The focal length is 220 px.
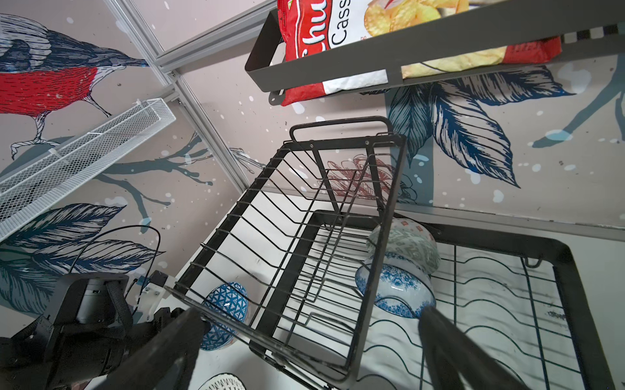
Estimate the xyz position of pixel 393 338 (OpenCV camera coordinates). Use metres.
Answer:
(0.125, 0.210, 0.334)

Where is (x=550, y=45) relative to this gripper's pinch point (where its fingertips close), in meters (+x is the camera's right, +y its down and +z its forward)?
(0.187, -0.158, 0.076)

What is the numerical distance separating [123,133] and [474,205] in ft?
2.602

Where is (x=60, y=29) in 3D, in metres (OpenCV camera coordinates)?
(-0.511, -0.310, 0.445)

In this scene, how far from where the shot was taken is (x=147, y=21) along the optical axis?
528mm

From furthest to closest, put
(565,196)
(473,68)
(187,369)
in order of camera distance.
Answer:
(565,196) > (473,68) > (187,369)

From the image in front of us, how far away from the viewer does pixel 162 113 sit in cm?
53.0

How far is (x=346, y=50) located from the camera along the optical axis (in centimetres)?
22.5

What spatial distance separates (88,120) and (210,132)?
0.911ft

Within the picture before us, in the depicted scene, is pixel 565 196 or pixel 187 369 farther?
pixel 565 196

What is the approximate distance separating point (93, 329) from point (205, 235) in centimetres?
47.0

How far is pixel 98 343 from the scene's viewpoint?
29.6cm

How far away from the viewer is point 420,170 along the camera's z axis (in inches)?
19.01

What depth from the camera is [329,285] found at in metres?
0.432

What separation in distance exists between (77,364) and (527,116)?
0.706 metres

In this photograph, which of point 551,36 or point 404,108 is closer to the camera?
point 551,36

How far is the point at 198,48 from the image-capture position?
0.474 metres

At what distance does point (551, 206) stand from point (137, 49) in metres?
0.962

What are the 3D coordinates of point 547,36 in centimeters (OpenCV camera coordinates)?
(17.9, -11.0, 16.5)

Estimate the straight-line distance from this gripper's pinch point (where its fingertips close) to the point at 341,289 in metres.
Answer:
0.348

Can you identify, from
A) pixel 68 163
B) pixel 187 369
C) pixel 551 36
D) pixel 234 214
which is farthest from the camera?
pixel 68 163

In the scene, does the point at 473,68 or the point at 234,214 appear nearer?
the point at 473,68

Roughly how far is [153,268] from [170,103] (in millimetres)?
444

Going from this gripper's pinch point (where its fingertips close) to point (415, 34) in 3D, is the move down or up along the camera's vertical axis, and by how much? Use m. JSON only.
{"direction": "up", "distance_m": 0.180}

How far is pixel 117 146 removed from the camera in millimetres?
493

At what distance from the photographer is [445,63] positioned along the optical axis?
206 mm

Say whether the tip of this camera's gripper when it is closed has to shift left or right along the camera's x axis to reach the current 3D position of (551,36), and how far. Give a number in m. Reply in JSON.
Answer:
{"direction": "right", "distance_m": 0.183}
